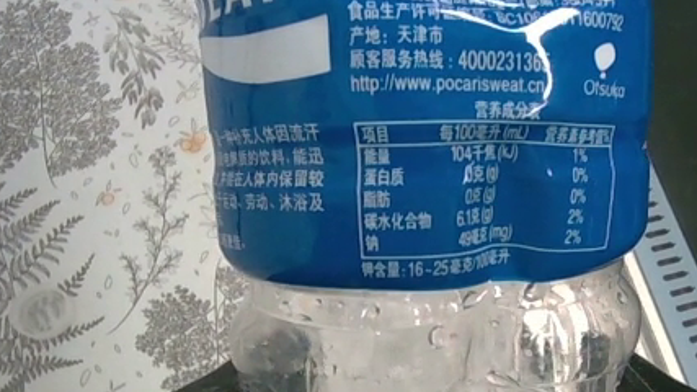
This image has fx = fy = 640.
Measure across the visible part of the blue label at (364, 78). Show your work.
Actual size ~ 5.6 cm
Endpoints: (206, 78), (650, 78)
Apparent size = 650 - 206 = 444 px
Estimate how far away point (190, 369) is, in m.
0.38
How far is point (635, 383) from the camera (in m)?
0.11
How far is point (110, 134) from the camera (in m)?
0.43
